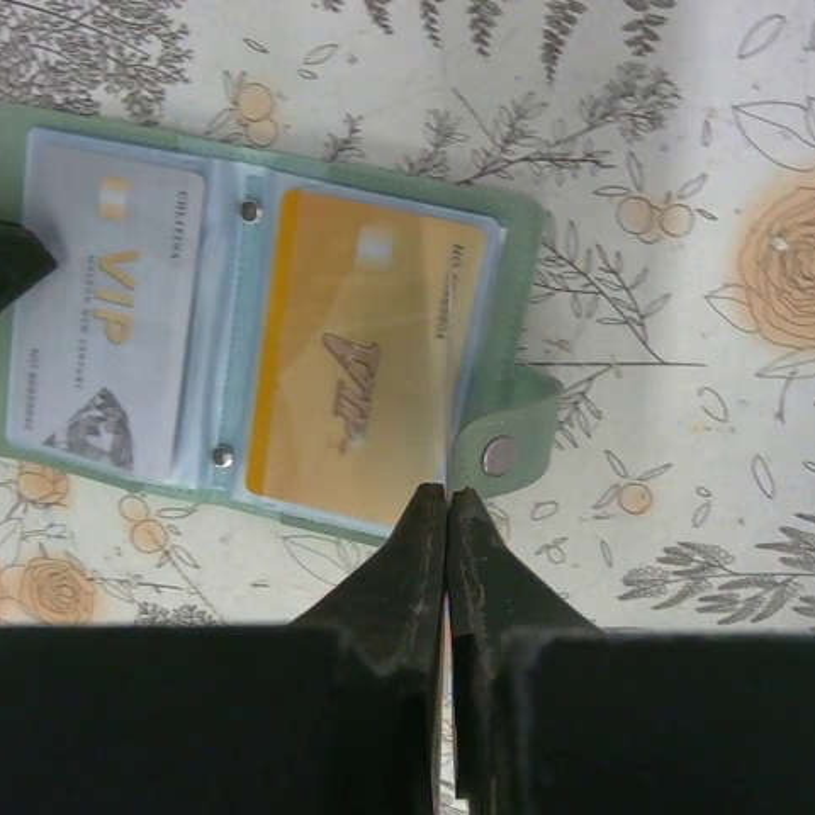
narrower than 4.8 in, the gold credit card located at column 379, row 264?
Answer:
Yes
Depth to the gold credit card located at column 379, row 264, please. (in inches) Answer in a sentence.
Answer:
That's 7.5 in.
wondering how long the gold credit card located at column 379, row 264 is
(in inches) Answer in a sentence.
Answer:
I make the gold credit card located at column 379, row 264 about 3.4 in.
